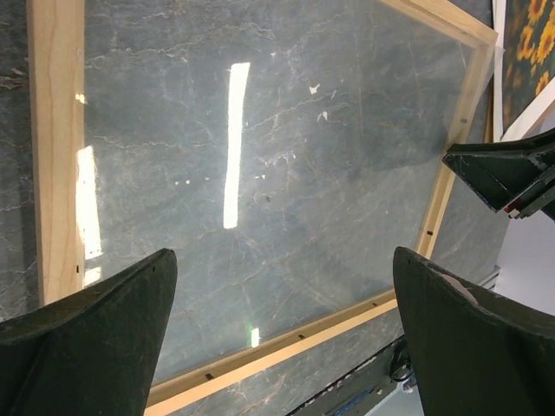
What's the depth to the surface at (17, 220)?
Estimated at 18.5 centimetres.
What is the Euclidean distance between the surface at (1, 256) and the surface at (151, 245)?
approx 7.6 centimetres
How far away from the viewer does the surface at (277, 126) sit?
About 26.9 centimetres.
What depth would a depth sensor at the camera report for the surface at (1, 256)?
Approximately 18.5 centimetres.
